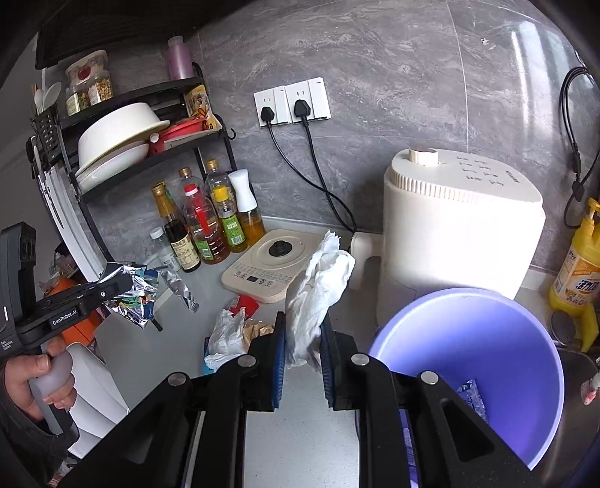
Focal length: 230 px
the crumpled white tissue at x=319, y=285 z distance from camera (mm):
111
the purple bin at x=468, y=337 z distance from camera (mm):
193
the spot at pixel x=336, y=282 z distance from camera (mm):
114
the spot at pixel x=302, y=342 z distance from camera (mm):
103
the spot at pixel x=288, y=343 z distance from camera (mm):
105
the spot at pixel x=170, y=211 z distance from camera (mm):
507
